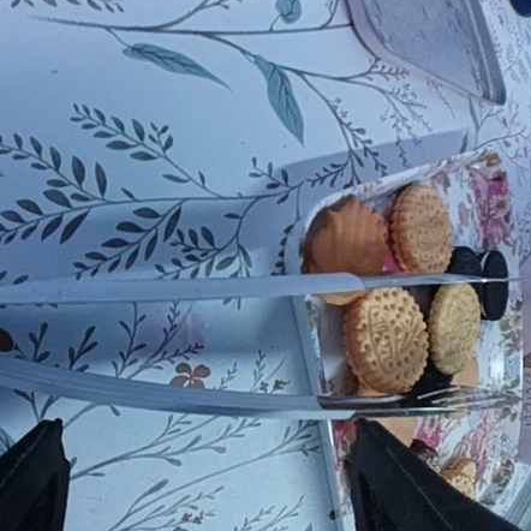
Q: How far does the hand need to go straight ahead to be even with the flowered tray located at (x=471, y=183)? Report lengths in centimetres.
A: ~16.3 cm.
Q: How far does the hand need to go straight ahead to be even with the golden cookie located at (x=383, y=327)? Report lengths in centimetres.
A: ~6.2 cm.
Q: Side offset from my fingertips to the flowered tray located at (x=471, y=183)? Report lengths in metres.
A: Right by 0.173 m.
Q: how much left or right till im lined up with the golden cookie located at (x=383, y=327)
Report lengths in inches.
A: Right by 2.8 in.
